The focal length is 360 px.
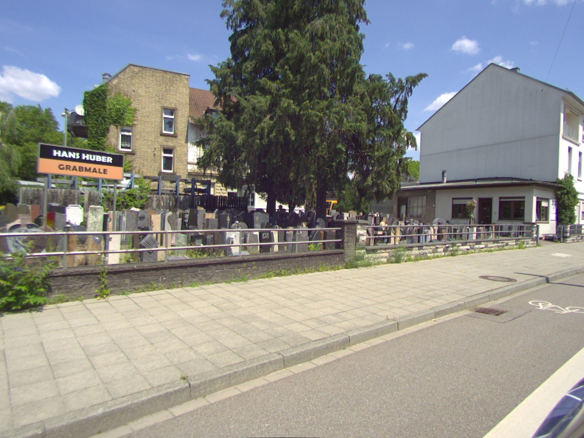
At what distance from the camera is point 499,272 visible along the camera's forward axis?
9338 millimetres

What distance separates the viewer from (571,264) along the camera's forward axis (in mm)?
11591

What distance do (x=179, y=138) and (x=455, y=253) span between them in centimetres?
2401

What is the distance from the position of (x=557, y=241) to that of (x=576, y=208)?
27.2 feet

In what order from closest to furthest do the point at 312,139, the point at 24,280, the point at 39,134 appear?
the point at 24,280 < the point at 312,139 < the point at 39,134

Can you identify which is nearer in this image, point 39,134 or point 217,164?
point 217,164

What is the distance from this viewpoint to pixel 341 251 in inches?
344

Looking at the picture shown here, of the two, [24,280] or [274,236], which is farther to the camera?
[274,236]

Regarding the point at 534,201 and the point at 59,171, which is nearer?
the point at 59,171

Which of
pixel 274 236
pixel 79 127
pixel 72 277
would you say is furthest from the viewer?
pixel 79 127

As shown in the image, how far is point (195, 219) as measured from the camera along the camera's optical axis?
12.7 meters

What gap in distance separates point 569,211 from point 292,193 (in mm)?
22011

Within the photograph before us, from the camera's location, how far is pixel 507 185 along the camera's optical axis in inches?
956

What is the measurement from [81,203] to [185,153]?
13.3 metres

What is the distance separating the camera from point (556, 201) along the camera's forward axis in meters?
25.3

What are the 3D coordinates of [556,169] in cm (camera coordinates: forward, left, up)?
(2630, -1895, 340)

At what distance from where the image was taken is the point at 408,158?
1380 centimetres

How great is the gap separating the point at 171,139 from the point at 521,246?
82.4 ft

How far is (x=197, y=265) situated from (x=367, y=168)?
11296mm

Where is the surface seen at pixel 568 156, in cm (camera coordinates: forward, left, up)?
(2682, -2020, 444)

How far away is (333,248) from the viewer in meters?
8.61

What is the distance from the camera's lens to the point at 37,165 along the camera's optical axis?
10.9 meters

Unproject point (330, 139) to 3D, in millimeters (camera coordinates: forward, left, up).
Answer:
(13182, -1403, 2798)
